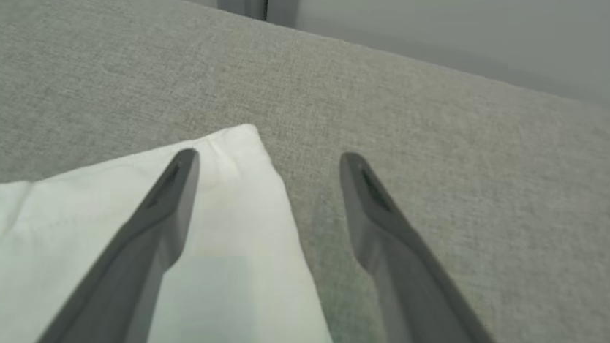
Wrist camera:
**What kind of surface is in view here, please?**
A grey, textured surface

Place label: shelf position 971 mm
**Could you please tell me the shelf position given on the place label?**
The shelf position given is 971 mm.

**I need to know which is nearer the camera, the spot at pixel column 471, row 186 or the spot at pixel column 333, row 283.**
spot at pixel column 333, row 283

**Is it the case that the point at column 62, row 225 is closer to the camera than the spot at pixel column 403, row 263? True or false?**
false

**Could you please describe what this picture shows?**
Two dark gripper fingers reach over a piece of white fabric lying on a grey, textured surface.

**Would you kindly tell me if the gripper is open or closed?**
The gripper is open.

